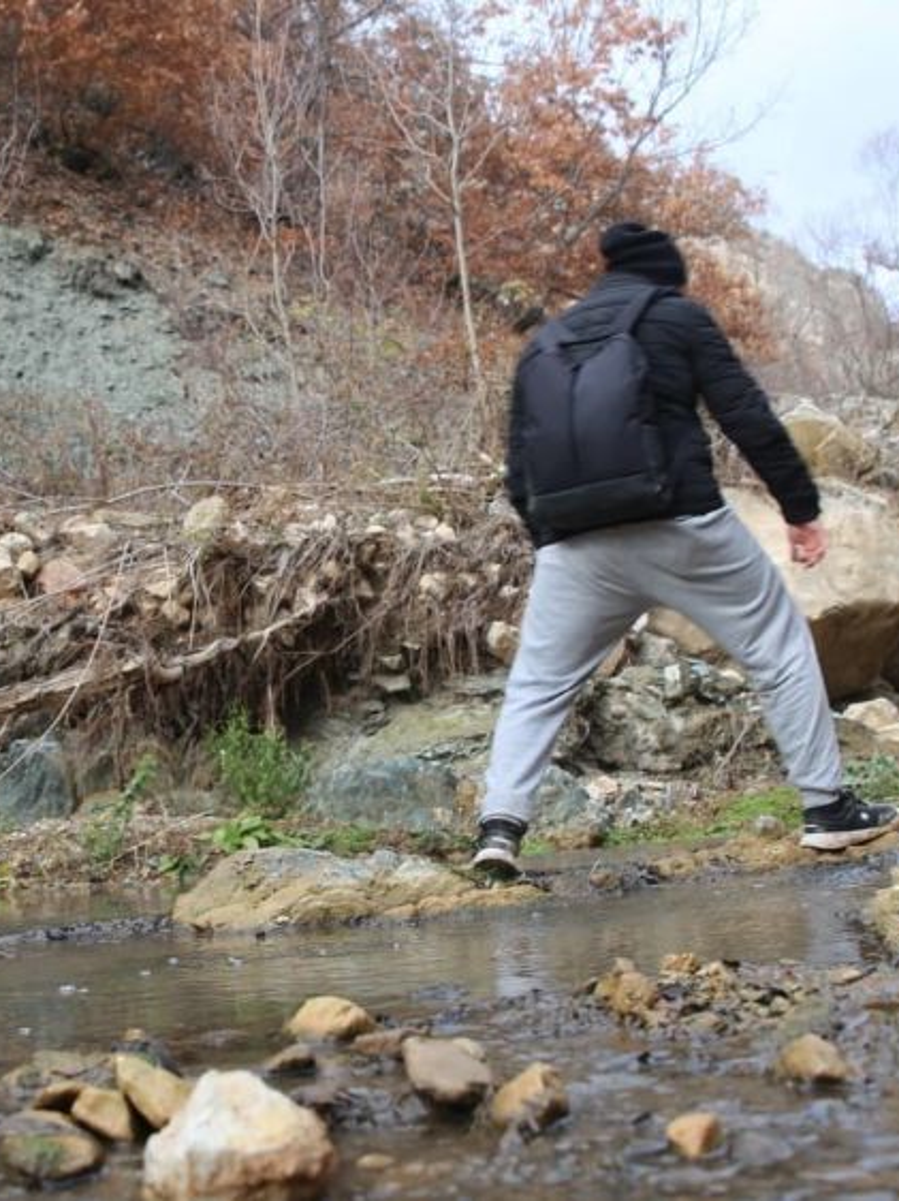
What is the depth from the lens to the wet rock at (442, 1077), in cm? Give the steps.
Edges: (403, 1072), (494, 1072)
Physical size parallel to the image plane ≈ 11.6 cm
Apparent size = 494 − 403 = 91 px
Focal length ≈ 1440 px
Distance from the camera = focal length × physical size / apparent size = 1440 × 11.6 / 91 = 183.6 cm
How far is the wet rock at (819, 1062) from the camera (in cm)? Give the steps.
Edges: (776, 1067), (851, 1067)
Physical size parallel to the image plane ≈ 9.4 cm
Apparent size = 851 − 776 = 75 px
Distance from the camera = focal length × physical size / apparent size = 1440 × 9.4 / 75 = 180.5 cm
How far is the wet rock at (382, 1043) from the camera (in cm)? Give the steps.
Edges: (346, 1040), (417, 1040)
Physical size parallel to the image plane ≈ 10.5 cm
Apparent size = 417 − 346 = 71 px
Distance from the camera = focal length × physical size / apparent size = 1440 × 10.5 / 71 = 213.0 cm
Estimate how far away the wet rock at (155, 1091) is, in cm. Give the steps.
Edges: (115, 1053), (176, 1114)
Physical size parallel to the image plane ≈ 11.0 cm
Apparent size = √((176 − 115)² + (1114 − 1053)²) = 86 px
Distance from the camera = focal length × physical size / apparent size = 1440 × 11.0 / 86 = 184.2 cm
